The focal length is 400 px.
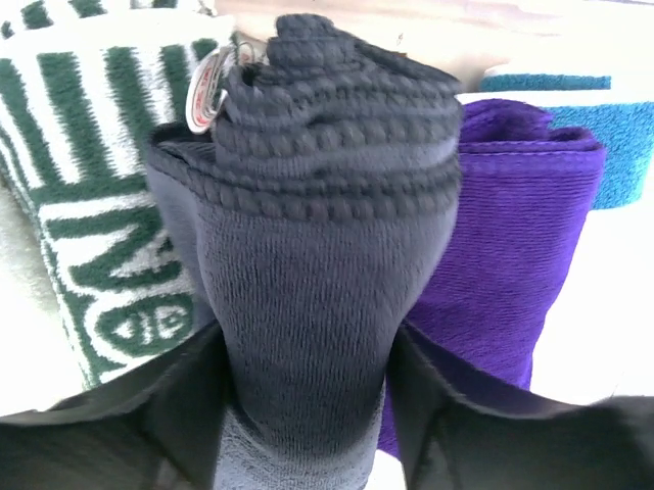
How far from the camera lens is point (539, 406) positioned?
0.202ft

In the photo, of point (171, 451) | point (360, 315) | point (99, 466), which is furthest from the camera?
point (360, 315)

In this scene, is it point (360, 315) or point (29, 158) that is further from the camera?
point (29, 158)

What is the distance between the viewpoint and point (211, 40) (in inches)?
4.81

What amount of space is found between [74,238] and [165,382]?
78mm

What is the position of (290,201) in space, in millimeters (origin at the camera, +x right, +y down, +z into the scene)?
(-9, -10, 88)

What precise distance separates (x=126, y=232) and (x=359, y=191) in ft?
0.297

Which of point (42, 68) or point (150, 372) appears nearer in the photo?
point (150, 372)

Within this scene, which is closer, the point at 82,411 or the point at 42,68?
the point at 82,411

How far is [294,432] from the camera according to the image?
0.392 feet

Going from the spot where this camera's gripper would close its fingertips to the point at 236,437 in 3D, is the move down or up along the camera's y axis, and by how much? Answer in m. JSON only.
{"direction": "down", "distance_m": 0.034}

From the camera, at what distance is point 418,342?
10.7cm

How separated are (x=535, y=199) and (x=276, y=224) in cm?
9.1

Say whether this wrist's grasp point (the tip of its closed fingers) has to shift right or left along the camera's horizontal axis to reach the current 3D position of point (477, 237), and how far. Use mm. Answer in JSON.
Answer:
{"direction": "right", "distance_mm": 57}

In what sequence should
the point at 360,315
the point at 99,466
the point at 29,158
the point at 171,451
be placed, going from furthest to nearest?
the point at 29,158 → the point at 360,315 → the point at 171,451 → the point at 99,466

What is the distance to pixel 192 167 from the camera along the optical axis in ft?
0.318

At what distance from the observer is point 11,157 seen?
0.413ft

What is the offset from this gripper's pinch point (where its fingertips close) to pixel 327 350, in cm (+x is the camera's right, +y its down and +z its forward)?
(0.7, 0.3, -4.2)

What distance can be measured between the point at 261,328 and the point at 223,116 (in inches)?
2.06

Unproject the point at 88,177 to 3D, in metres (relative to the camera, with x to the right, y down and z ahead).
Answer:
(-0.080, -0.023, 0.129)

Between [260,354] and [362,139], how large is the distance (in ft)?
0.201

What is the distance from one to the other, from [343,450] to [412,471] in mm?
30

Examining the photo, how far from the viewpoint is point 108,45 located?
0.386 feet

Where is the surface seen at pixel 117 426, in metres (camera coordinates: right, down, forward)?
(-0.033, 0.027, 0.061)

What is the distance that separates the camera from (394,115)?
91mm

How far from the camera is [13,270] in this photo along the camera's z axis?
15.9 cm

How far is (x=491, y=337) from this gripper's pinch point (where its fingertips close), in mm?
70
